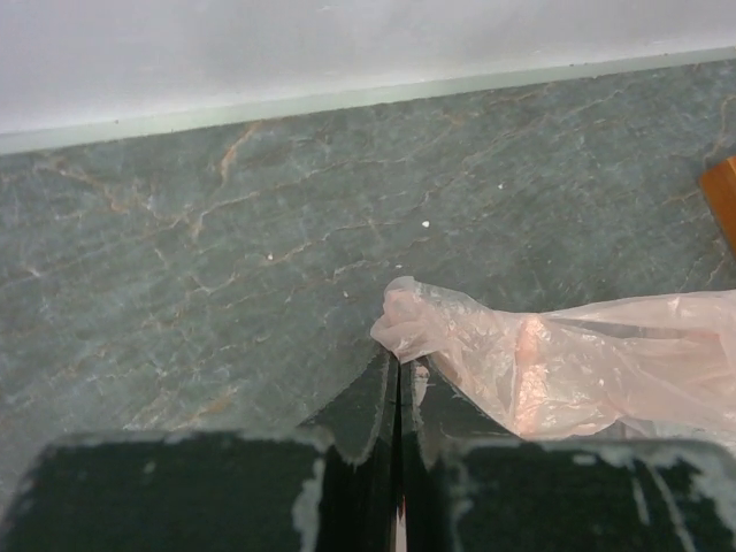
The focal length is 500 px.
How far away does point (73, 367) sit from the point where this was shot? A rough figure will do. Roughly 43 centimetres from the viewpoint.
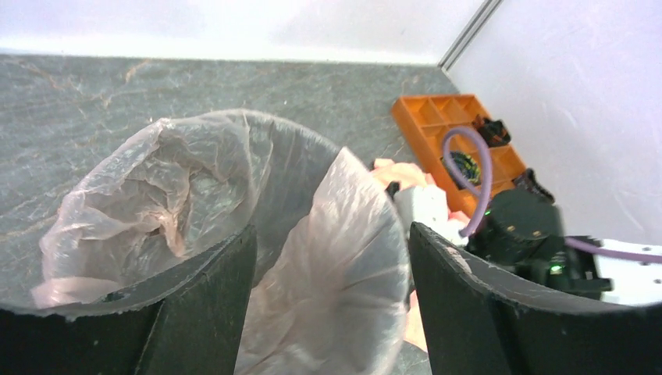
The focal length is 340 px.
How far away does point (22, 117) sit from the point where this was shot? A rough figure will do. Roughly 50 centimetres from the viewpoint.
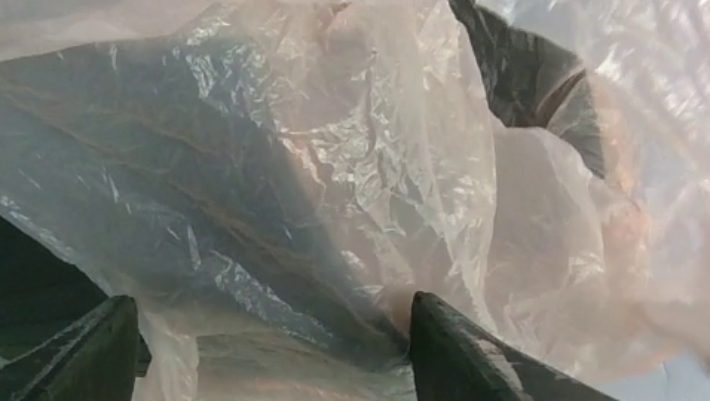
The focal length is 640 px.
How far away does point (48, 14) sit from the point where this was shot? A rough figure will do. Roughly 12 centimetres from the viewpoint.
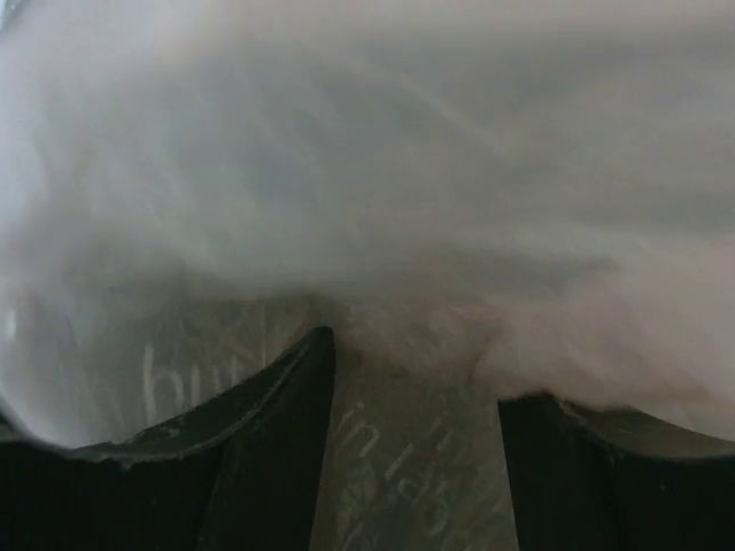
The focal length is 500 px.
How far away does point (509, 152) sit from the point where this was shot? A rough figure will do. Roughly 15 centimetres from the viewpoint.
